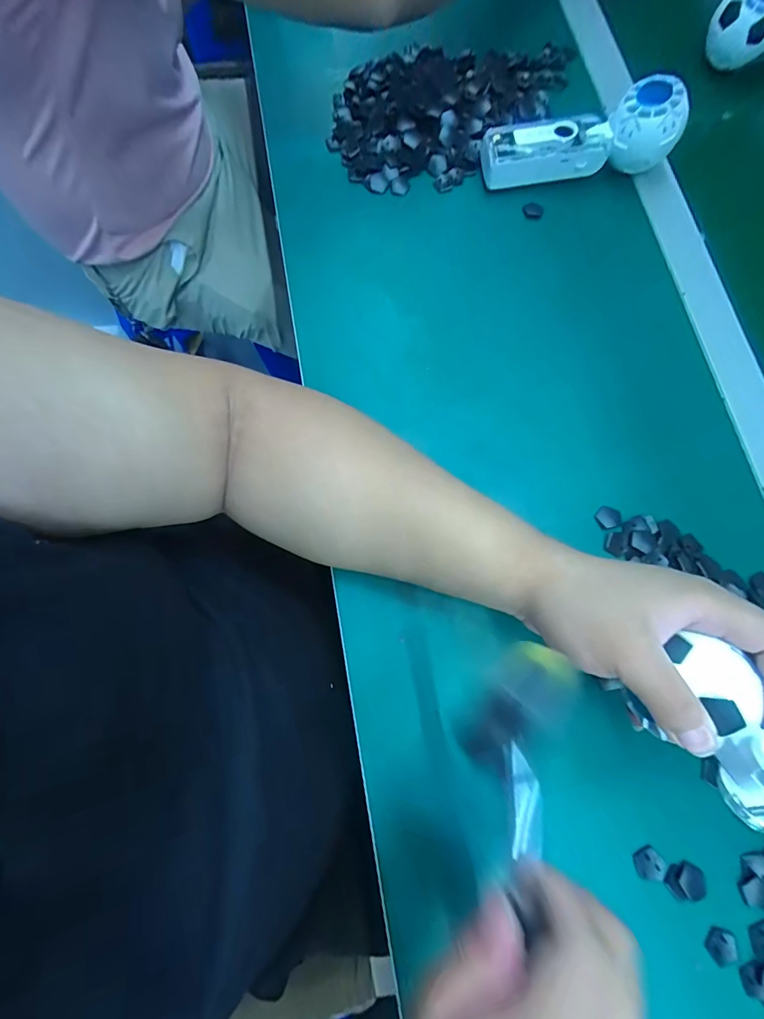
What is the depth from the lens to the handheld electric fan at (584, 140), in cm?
37.6
